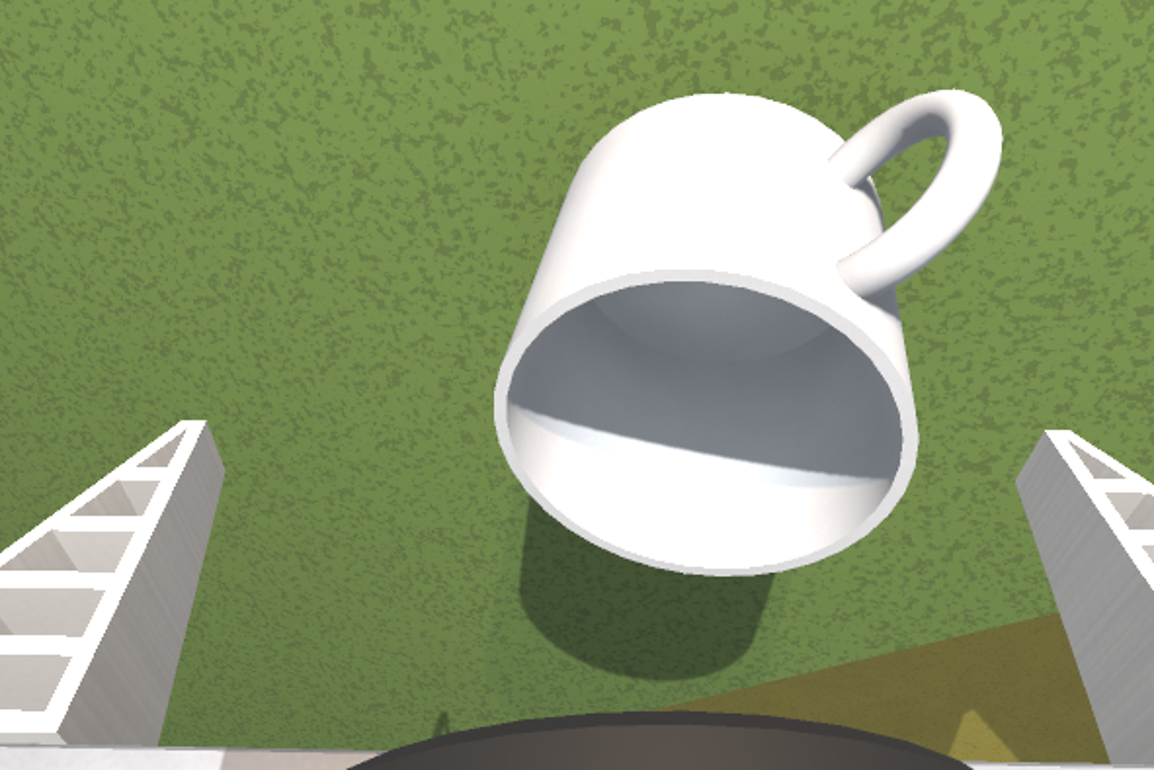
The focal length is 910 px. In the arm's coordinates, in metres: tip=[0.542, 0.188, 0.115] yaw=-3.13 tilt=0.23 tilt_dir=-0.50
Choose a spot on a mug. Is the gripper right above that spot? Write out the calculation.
Mug: pixel (731, 374)
Spot straight below the gripper: (697, 59)
Offset right in the image ≈ 0.021 m
Offset up in the image ≈ -0.095 m
Image right, in the arm's axes = (cos(yaw), sin(yaw)) = (cos(-3.13), sin(-3.13)) = (-1.000, -0.012)
Image up, in the arm's axes = (-sin(yaw), cos(yaw)) = (0.012, -1.000)
Move = offset right × image right + offset up × image up = 0.021 × (-1.000, -0.012) + (-0.095) × (0.012, -1.000) = (-0.022, 0.095) m
Goal = tip + move = (0.542, 0.188) + (-0.022, 0.095) = (0.520, 0.283) m
Length of the move = √((-0.022)² + 0.095²) = 0.098 m
Lined up (within 0.02 m)? 0.098 ≥ 0.02, so no
